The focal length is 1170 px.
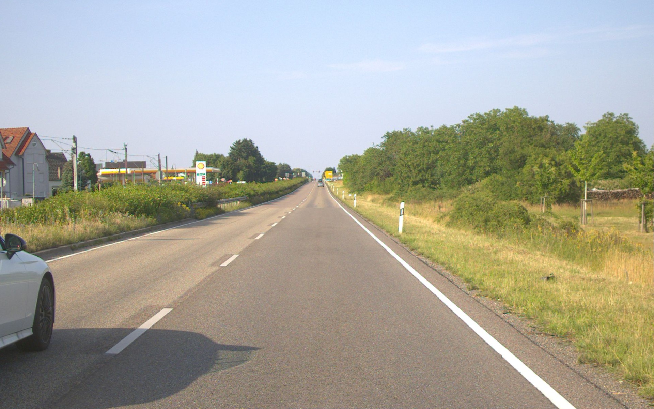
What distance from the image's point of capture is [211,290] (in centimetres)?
1744

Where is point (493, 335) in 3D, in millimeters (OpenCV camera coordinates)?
(1780, 1418, 12293)

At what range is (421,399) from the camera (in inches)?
336

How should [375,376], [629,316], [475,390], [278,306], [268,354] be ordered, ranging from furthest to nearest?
[278,306] > [629,316] > [268,354] > [375,376] > [475,390]

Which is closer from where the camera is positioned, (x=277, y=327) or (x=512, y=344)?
(x=512, y=344)

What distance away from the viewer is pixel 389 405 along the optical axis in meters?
8.30

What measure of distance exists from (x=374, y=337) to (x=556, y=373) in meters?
2.62

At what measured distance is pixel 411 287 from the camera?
17949mm

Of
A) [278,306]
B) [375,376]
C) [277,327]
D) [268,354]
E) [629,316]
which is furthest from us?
[278,306]

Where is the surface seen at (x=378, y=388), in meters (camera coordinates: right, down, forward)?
(0.42, 1.44, 9.02)

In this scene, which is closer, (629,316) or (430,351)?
(430,351)

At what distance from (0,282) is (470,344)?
4.74 m

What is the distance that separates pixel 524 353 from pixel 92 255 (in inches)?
645

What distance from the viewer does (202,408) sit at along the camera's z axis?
27.0 ft

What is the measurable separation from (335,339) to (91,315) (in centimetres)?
355

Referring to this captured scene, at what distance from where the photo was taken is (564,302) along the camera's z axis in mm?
15892

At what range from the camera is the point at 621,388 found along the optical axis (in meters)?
9.35

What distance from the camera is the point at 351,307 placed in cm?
1498

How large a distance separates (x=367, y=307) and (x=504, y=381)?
5.66m

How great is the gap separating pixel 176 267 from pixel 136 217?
16847 millimetres

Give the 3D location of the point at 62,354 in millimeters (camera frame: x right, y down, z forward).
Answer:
(-2402, 1398, 10677)

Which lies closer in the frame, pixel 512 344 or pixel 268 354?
pixel 268 354

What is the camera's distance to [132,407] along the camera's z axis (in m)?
8.18
